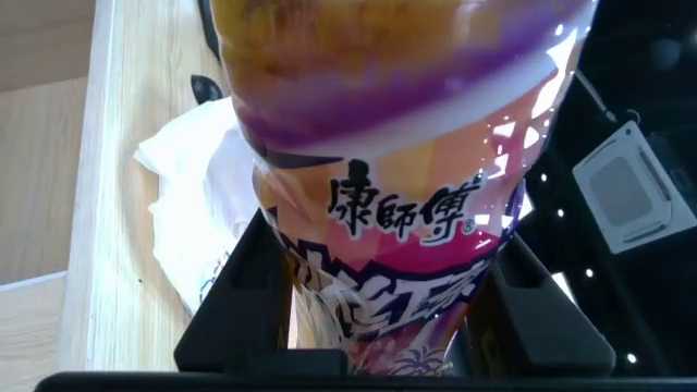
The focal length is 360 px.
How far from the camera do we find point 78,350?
222mm

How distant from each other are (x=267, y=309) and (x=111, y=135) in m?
0.30

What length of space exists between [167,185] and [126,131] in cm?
6.7

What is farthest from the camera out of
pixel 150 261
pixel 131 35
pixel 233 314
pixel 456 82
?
pixel 131 35

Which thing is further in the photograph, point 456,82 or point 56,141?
point 56,141

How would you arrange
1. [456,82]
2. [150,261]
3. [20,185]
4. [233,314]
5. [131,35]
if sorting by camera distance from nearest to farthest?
1. [456,82]
2. [233,314]
3. [150,261]
4. [131,35]
5. [20,185]

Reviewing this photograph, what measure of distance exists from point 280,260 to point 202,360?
3.0cm

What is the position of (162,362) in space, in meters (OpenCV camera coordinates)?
(-0.152, 0.138, 0.293)

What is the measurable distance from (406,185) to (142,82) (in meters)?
0.40

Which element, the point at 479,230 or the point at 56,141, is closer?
the point at 479,230

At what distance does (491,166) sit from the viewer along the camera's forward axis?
0.06 meters

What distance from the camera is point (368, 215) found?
0.208ft

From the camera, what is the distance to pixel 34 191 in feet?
2.88

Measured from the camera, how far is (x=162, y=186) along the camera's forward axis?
308mm

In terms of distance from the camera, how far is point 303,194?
0.07 meters

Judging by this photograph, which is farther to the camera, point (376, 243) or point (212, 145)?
point (212, 145)

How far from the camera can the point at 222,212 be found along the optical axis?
1.332 ft

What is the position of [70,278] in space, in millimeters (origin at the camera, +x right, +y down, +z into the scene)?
(-186, 56, 238)

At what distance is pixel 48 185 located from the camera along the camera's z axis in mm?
881

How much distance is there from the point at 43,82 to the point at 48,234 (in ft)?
1.41

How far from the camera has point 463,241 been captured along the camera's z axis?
0.224ft

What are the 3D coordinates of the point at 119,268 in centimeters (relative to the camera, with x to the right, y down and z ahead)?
(-17.3, 5.5, 26.9)

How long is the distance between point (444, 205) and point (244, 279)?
50mm
